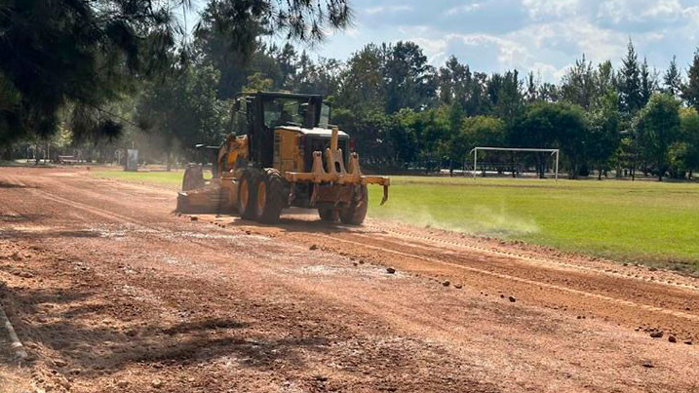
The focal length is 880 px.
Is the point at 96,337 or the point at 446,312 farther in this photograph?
the point at 446,312

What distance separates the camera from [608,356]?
832cm

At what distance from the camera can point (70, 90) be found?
35.9ft

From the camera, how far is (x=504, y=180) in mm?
74151

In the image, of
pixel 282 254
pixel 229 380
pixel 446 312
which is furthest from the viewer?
pixel 282 254

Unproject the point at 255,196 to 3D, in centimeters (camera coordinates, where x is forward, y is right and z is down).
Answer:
(2296, -243, 0)

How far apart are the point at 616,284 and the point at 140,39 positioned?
794 centimetres

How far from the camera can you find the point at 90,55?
37.1 ft

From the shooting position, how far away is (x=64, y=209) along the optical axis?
83.0 feet

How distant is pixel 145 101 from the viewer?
2194 inches

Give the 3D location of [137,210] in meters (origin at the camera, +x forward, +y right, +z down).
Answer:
(25.88, -6.21, 0.40)

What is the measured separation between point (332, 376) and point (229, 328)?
6.74 feet

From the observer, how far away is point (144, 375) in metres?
7.28

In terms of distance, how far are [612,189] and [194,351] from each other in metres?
53.1

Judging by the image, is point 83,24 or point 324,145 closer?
point 83,24

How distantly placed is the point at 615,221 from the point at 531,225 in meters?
3.04

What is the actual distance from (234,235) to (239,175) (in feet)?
20.5

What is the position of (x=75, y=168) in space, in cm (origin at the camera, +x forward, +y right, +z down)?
(7927, -2465, -254)

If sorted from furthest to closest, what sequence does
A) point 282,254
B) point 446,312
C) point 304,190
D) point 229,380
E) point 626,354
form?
point 304,190 → point 282,254 → point 446,312 → point 626,354 → point 229,380

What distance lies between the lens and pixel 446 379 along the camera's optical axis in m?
7.23

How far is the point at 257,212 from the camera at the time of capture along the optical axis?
22.9m

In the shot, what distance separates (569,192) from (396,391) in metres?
43.9

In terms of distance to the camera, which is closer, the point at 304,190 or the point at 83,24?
the point at 83,24
